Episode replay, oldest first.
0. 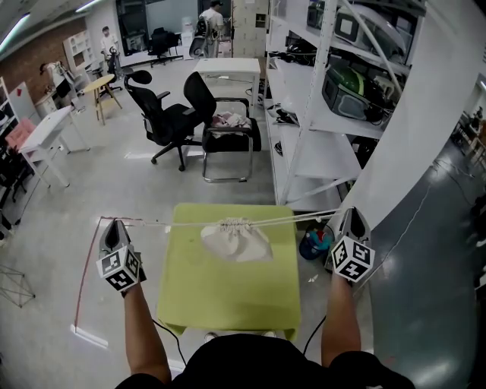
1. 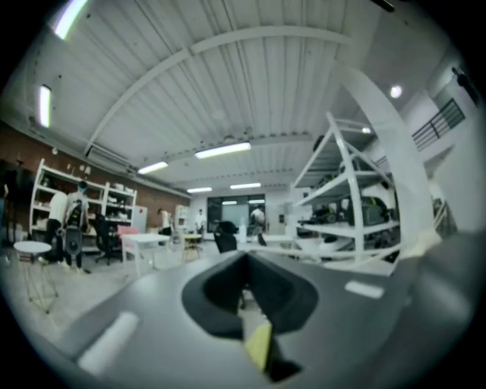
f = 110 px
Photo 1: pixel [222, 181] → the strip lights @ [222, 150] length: 2.5 metres
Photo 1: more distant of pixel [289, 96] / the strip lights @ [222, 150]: the strip lights @ [222, 150]
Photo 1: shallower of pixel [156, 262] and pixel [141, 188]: pixel [156, 262]
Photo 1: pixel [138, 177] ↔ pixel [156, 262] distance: 3.0 metres
